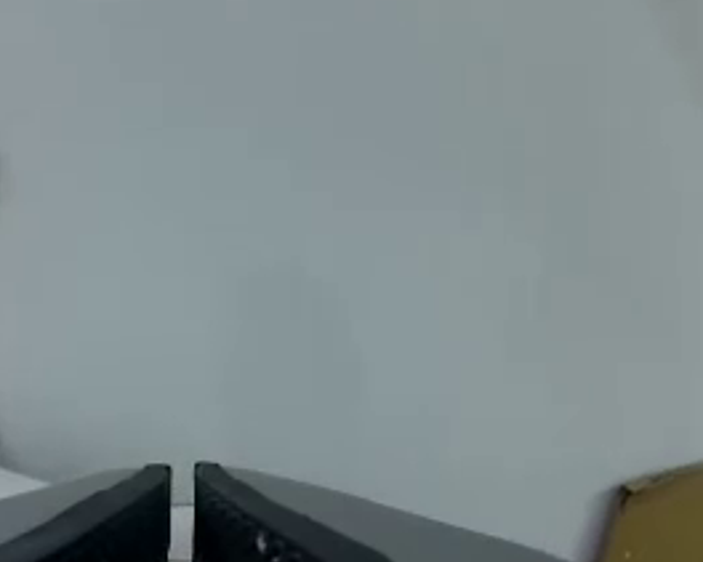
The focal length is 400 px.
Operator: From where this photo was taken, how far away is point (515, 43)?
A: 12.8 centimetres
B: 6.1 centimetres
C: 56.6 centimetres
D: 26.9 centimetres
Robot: C
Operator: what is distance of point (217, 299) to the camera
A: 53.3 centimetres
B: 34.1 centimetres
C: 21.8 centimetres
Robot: A
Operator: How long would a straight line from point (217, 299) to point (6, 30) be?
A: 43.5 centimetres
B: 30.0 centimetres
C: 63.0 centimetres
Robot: C
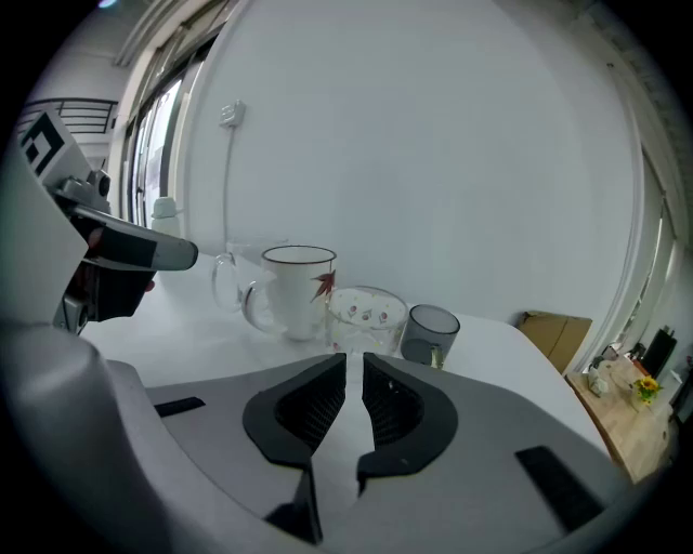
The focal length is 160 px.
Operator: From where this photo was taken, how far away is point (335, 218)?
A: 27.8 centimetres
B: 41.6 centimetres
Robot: B
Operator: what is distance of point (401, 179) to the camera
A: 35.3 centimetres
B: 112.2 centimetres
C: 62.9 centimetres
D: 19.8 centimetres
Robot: A
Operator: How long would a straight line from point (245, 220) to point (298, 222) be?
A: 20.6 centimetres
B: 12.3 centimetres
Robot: A
